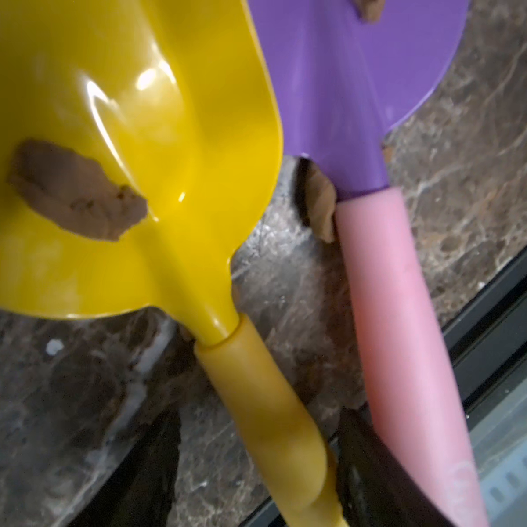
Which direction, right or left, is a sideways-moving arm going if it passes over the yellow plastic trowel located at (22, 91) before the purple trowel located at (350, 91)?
right
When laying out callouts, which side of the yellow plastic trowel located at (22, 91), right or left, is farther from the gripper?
left
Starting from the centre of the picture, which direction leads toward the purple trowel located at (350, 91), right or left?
right
